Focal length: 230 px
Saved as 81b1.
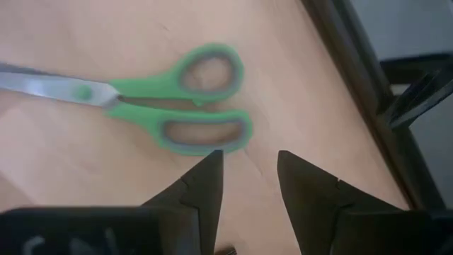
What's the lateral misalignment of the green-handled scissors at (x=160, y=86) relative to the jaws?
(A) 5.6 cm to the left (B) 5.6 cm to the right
A

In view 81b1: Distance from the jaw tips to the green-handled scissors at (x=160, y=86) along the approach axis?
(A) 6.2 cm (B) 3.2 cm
A

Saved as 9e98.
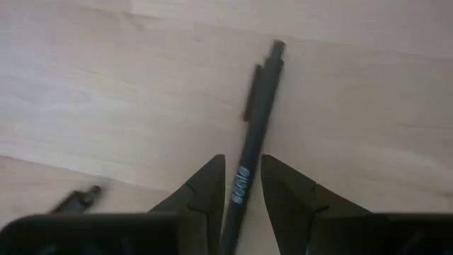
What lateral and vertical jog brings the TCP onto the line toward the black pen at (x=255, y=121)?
0.5 cm to the right, 1.5 cm up

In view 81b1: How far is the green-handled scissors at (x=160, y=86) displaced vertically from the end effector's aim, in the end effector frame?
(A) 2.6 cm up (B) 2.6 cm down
A

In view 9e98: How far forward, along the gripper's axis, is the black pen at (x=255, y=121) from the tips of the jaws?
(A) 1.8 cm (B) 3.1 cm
A

